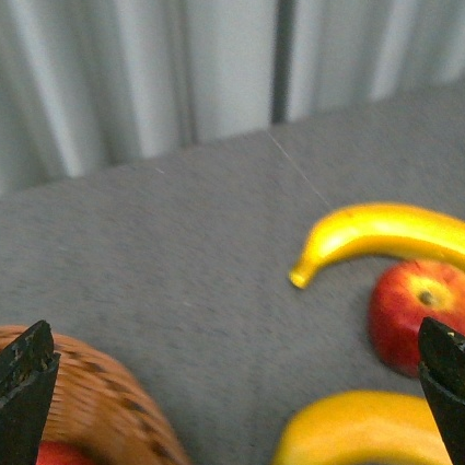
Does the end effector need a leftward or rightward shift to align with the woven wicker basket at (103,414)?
left

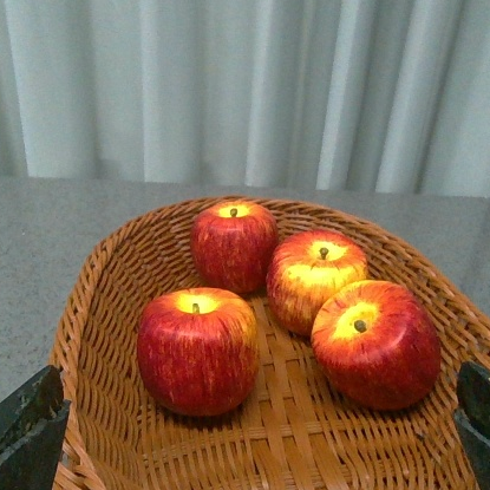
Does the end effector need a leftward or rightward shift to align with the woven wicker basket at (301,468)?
right

